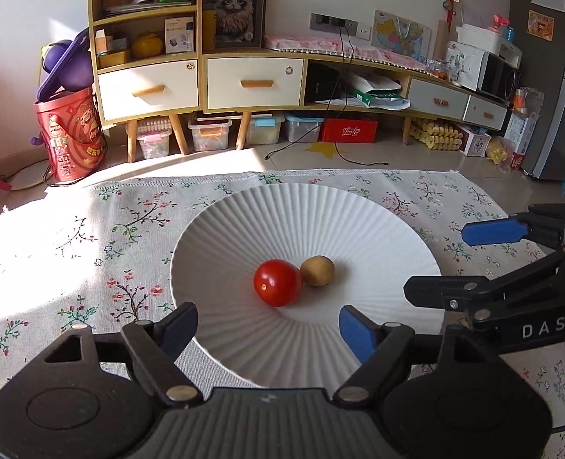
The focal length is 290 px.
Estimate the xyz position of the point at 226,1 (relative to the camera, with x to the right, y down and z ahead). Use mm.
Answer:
(-215, -942, 908)

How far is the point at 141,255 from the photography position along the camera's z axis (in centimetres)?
25.3

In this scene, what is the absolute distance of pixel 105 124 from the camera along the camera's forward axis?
0.876m

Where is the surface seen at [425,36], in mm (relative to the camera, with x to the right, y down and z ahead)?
(829, -1111, 1249)

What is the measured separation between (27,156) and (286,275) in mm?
1517

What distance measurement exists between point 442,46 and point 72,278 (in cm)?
194.9

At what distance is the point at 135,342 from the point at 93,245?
224 mm

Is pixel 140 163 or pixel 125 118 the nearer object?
pixel 125 118

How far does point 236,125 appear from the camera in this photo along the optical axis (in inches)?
44.32

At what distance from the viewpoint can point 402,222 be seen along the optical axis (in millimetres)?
257

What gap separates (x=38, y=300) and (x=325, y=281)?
0.257 meters

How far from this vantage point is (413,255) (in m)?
0.235

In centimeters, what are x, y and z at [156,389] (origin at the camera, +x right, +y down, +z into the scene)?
(-3.1, 3.9, 5.8)

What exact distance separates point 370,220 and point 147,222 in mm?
226

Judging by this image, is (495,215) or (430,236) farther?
(495,215)

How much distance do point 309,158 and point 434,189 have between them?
2.605ft

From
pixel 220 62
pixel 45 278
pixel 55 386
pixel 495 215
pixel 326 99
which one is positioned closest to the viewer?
pixel 55 386

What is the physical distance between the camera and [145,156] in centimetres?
105.9

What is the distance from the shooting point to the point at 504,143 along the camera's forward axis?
4.838 feet

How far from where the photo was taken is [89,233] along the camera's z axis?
0.257 metres

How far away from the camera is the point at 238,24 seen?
0.996 metres

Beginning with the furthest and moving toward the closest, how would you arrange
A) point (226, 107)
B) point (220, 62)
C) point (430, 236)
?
1. point (226, 107)
2. point (220, 62)
3. point (430, 236)

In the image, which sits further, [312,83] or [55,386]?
[312,83]
